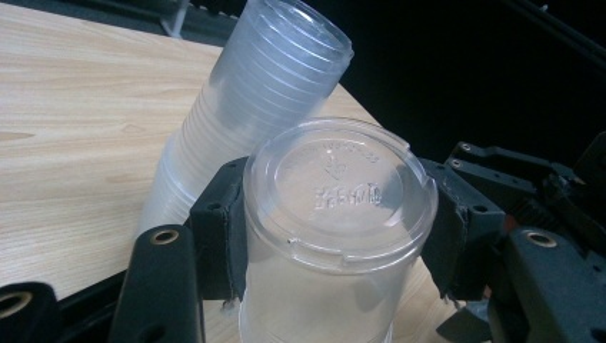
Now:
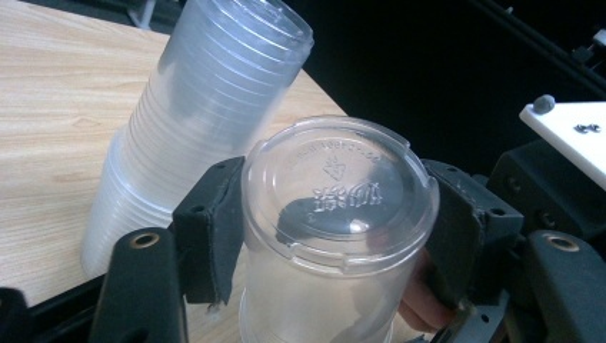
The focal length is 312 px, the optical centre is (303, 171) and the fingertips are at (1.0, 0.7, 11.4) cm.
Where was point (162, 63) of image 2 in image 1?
[214, 75]
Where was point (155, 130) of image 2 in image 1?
[206, 135]
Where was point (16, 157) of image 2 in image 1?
[76, 160]
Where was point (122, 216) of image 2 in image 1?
[172, 212]
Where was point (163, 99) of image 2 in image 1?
[215, 107]
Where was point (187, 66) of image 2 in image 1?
[239, 78]
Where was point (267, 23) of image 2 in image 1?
[311, 37]
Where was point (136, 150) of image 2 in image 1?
[188, 152]
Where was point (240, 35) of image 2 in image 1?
[287, 48]
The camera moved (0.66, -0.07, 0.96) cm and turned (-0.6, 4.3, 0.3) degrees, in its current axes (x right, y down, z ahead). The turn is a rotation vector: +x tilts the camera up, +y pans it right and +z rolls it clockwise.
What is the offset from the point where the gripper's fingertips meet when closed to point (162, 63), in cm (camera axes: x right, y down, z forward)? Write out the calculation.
In image 1: (214, 75)
Lens distortion: small
With the camera's turn undone = (214, 75) rotated by (0.6, -4.3, -0.3) degrees = (187, 70)
Disparity in x = 187 − 162 = 25 px
Pixels from centre = 187 − 303 = -116 px
Depth = (focal length × move right − pixels from centre × move ahead) / disparity = (312 × 0.66 − (-116) × 0.96) / 25 = (205.92 − (-111.36)) / 25 = 317.28 / 25 = 12.7 cm
Right of the camera = (x − centre x) × depth / focal length = (162 − 303) × 12.7 / 312 = -5.7 cm
Down from the camera = (y − centre y) × depth / focal length = (63 − 171) × 12.7 / 312 = -4.4 cm
Offset = (right, down, depth) − fingertips = (-5.7, -4.4, 12.7) − (1.0, 0.7, 11.4) = (-6.7, -5.1, 1.3) cm
Between the fingers? no
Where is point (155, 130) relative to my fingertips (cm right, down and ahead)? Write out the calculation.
In image 1: (206, 135)
Lens distortion: small
With the camera's turn undone = (206, 135) rotated by (0.6, -4.3, -0.3) degrees = (179, 131)
Disparity in x = 179 − 155 = 24 px
Pixels from centre = 179 − 303 = -124 px
Depth = (focal length × move right − pixels from centre × move ahead) / disparity = (312 × 0.66 − (-124) × 0.96) / 24 = (205.92 − (-119.04)) / 24 = 324.96 / 24 = 13.5 cm
Right of the camera = (x − centre x) × depth / focal length = (155 − 303) × 13.5 / 312 = -6.4 cm
Down from the camera = (y − centre y) × depth / focal length = (130 − 171) × 13.5 / 312 = -1.8 cm
Offset = (right, down, depth) − fingertips = (-6.4, -1.8, 13.5) − (1.0, 0.7, 11.4) = (-7.4, -2.5, 2.1) cm
Between the fingers? no
